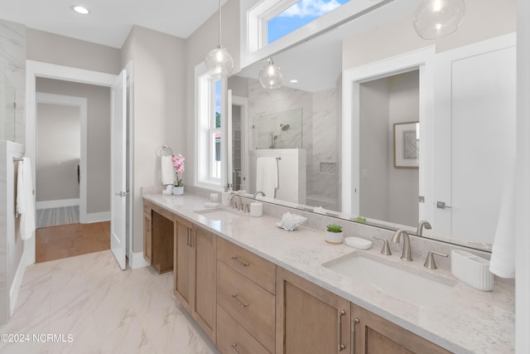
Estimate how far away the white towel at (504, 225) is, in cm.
75.4
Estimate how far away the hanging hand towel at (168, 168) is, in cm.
330.3
